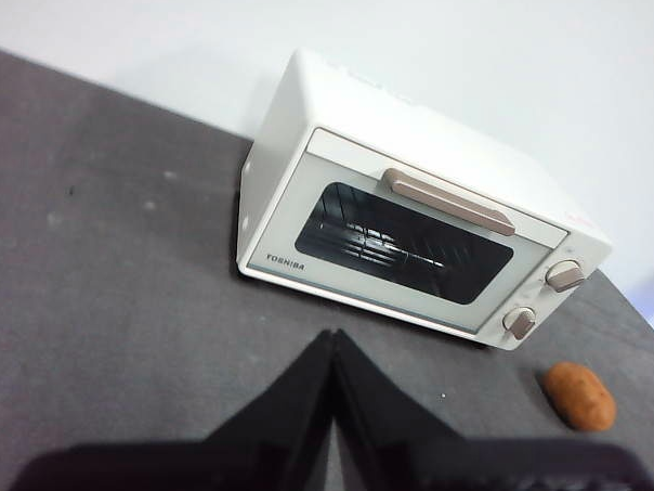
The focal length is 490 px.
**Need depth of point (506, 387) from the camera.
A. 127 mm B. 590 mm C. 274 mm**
B.

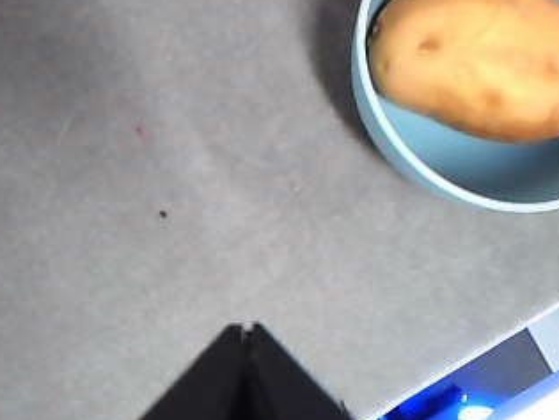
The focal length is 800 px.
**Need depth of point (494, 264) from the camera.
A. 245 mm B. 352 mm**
B.

